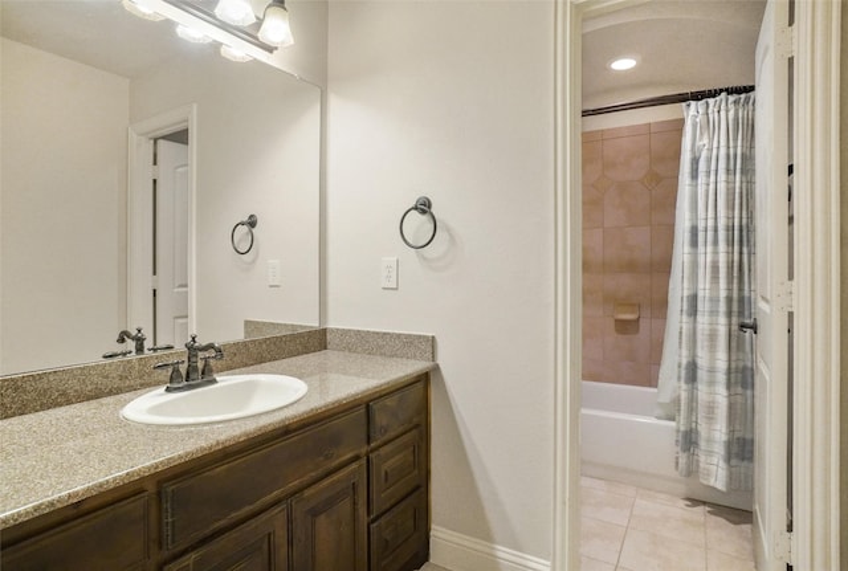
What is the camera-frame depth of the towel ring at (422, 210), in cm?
181.9
